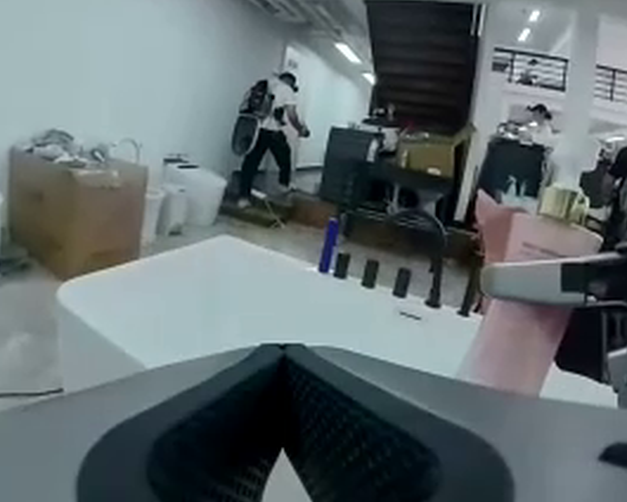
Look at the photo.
Input: In this image, which is closer: the bottle seen at column 514, row 337 or the white table seen at column 209, row 299?
Output: The bottle is closer.
Input: In this image, which is closer: the spot at column 207, row 247 or the spot at column 36, row 5?
Output: The spot at column 207, row 247 is closer.
Input: In this image, which is closer: the spot at column 29, row 327 or the spot at column 150, row 79?
Output: The spot at column 29, row 327 is closer.
Input: In this image, which is closer: the spot at column 86, row 143 or the spot at column 183, row 5?
Output: The spot at column 86, row 143 is closer.
Input: what's the real distance the bottle seen at column 514, row 337 to the white table seen at column 209, row 299
Answer in metres.
Output: The distance is about 0.80 metres.
